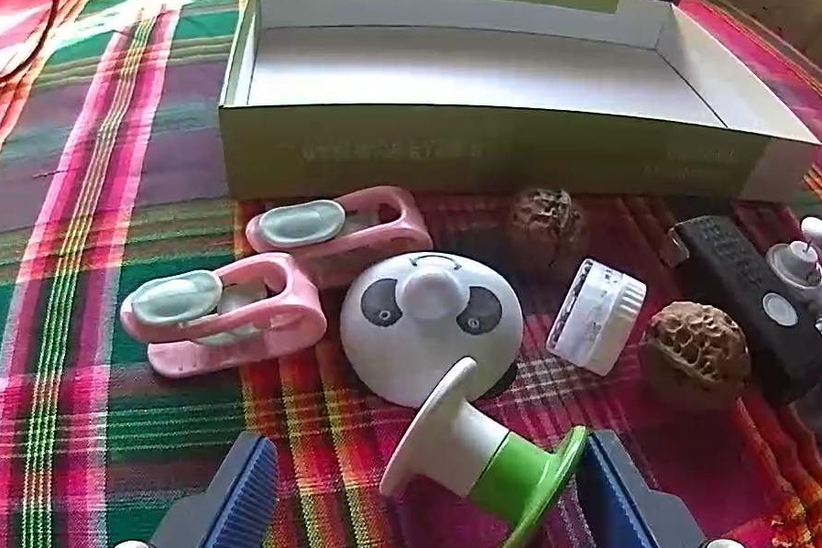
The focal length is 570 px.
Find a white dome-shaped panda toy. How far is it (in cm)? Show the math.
Pixel: (419, 312)
Edge pixels: (342, 339), (522, 315)
Apparent span = sqrt((522 - 342)**2 + (339 - 315)**2) = 182 px
Actual span ~ 4.4 cm
Distance from the camera = focal length * actual span / apparent span = 570 * 4.4 / 182 = 13.8 cm
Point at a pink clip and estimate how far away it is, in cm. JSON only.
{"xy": [287, 321], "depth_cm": 13.7}
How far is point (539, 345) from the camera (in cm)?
15.5
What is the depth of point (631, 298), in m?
0.13
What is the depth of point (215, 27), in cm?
26.7
